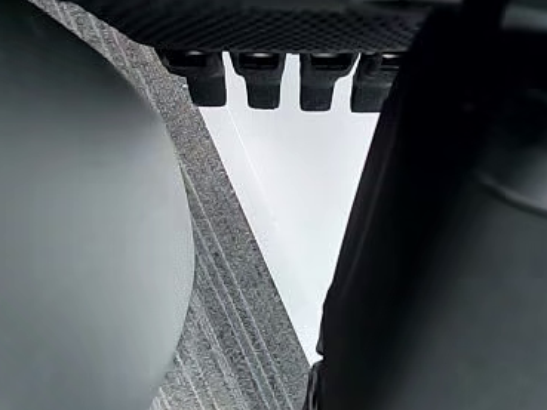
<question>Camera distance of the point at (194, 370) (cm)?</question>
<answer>54.5 cm from the camera.</answer>
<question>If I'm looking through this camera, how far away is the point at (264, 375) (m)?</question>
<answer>Roughly 0.581 m.</answer>
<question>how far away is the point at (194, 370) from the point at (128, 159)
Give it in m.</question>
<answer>roughly 0.521 m</answer>
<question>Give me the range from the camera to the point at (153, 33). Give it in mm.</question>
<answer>It's roughly 80 mm from the lens.</answer>
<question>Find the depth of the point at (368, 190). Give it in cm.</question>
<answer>About 5.0 cm from the camera.</answer>
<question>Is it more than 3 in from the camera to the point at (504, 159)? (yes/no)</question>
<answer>no</answer>
